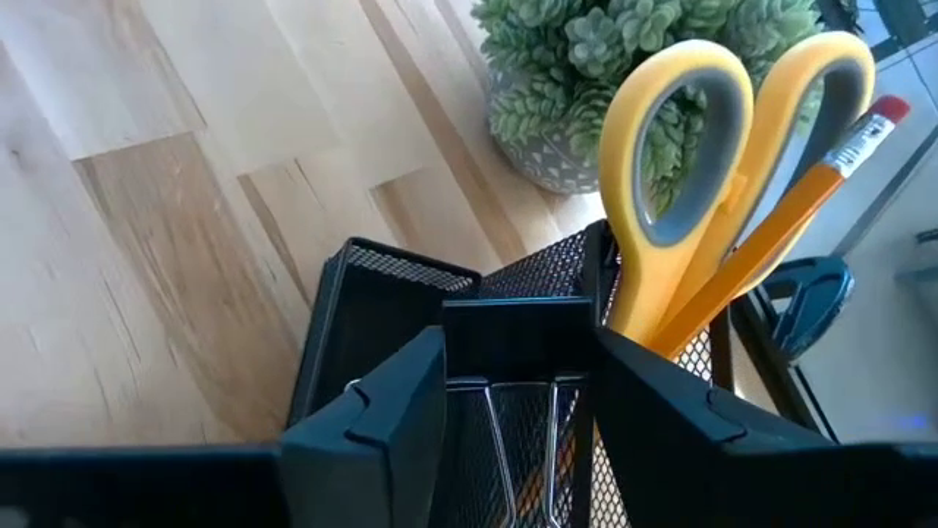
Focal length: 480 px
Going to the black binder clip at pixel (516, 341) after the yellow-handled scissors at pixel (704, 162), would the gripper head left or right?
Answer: Left.
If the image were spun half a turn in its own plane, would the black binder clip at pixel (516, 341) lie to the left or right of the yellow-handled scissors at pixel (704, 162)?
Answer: Right.
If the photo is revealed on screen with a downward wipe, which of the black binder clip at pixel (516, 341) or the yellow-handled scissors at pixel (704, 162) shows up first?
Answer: The yellow-handled scissors.
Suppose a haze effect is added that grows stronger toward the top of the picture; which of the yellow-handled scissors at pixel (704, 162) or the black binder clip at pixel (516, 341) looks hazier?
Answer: The yellow-handled scissors.
